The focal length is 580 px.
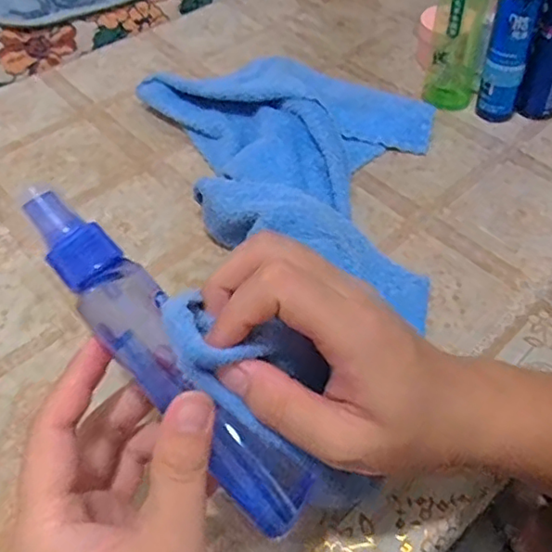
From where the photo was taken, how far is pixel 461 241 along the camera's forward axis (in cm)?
45.0

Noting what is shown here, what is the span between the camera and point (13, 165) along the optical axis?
0.540 metres

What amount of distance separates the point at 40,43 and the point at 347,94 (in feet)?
1.972

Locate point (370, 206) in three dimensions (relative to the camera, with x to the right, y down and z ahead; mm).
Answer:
(79, -58, 481)

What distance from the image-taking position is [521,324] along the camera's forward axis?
15.75 inches

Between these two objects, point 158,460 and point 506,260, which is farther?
point 506,260

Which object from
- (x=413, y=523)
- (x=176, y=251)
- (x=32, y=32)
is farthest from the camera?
(x=32, y=32)

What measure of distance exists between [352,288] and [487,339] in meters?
0.188

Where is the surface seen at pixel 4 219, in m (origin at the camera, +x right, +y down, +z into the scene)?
(-0.222, -0.048, 0.496)

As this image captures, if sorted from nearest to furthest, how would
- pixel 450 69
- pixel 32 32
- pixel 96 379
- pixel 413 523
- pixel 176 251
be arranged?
1. pixel 96 379
2. pixel 413 523
3. pixel 176 251
4. pixel 450 69
5. pixel 32 32

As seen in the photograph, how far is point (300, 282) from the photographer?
0.225 m

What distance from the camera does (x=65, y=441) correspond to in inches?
9.47

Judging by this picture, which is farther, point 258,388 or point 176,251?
point 176,251

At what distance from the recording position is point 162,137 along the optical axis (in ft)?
1.806

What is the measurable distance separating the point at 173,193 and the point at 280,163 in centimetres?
10.0

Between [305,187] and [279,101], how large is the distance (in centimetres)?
12.5

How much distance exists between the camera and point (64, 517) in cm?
22.6

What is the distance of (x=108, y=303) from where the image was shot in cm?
26.0

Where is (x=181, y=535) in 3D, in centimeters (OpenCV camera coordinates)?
(-3.3, 9.2, 21.8)

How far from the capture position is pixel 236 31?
2.193ft

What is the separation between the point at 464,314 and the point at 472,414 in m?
0.164

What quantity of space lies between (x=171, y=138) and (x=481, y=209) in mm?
289
